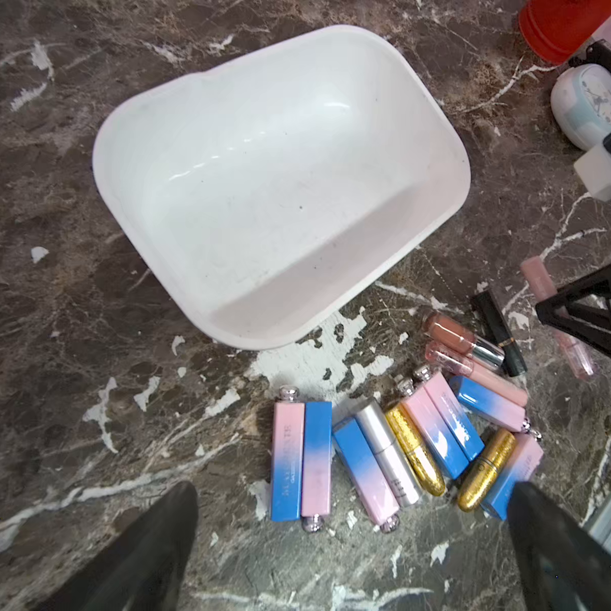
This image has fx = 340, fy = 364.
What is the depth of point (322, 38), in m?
0.259
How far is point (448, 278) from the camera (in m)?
0.332
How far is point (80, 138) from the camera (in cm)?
24.7
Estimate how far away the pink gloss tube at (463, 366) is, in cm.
31.9
